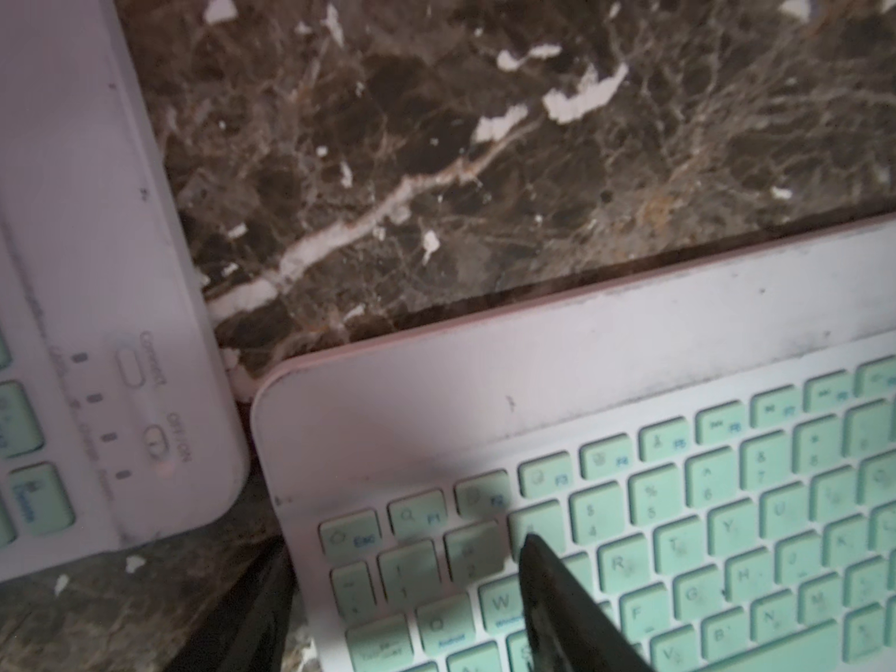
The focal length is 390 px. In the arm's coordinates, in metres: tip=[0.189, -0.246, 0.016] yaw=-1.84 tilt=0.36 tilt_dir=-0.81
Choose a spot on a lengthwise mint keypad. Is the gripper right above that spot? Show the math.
Lengthwise mint keypad: at (760, 525)
Going straight down, the gripper lands at: (404, 556)
Offset right in the picture ≈ 0.097 m
Offset up in the picture ≈ 0.000 m
Picture right, in the arm's axes = (cos(yaw), sin(yaw)) = (cos(-1.84), sin(-1.84)) = (-0.266, -0.964)
Picture up, in the arm's axes = (-sin(yaw), cos(yaw)) = (0.964, -0.266)
Move = offset right × picture right + offset up × picture up = 0.097 × (-0.266, -0.964) + 0.000 × (0.964, -0.266) = (-0.026, -0.094) m
New position = tip + move = (0.189, -0.246) + (-0.026, -0.094) = (0.163, -0.340) m
Length of the move = √((-0.026)² + (-0.094)²) = 0.098 m
Lined up (within 0.02 m)? 0.098 ≥ 0.02, so no
